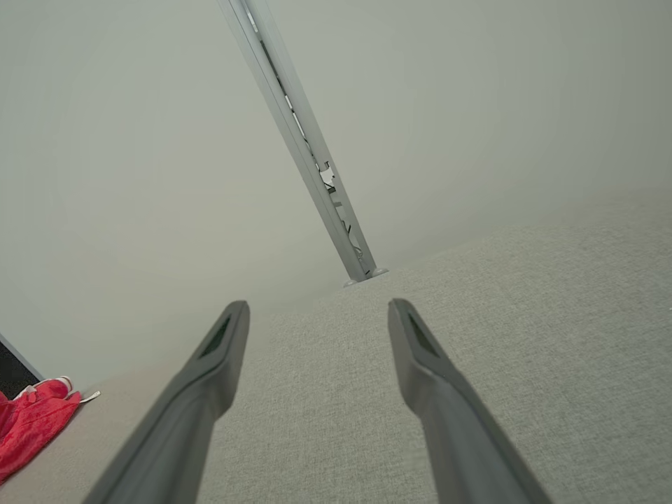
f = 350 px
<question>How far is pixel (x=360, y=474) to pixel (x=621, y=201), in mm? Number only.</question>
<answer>420</answer>
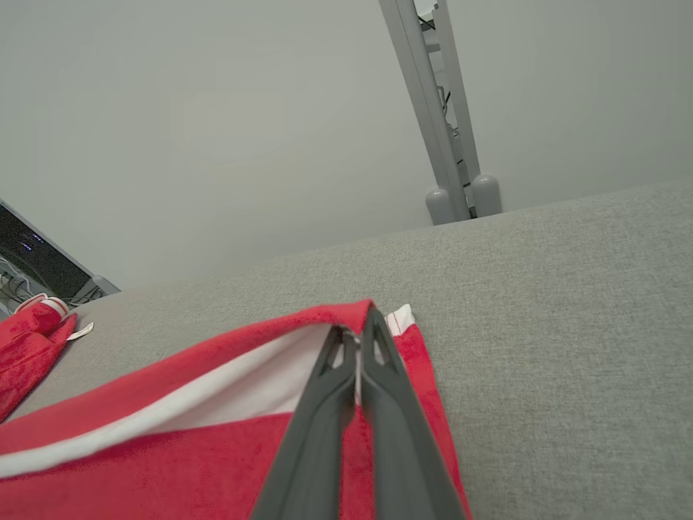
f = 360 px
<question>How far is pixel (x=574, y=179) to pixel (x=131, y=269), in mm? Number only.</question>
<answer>1007</answer>
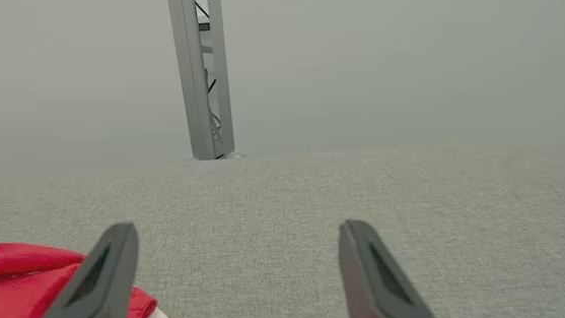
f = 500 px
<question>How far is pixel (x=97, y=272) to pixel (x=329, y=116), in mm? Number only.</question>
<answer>680</answer>
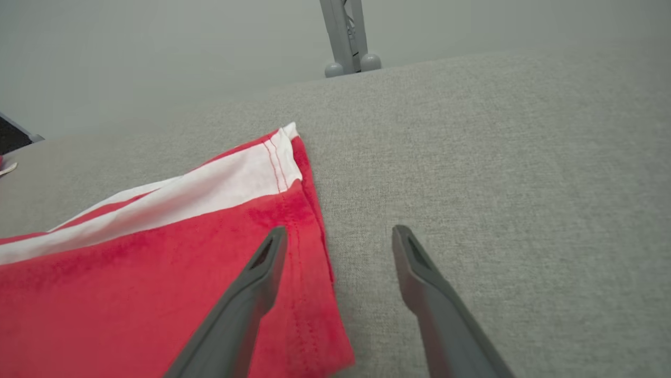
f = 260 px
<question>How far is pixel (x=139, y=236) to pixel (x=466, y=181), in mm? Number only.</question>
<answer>204</answer>
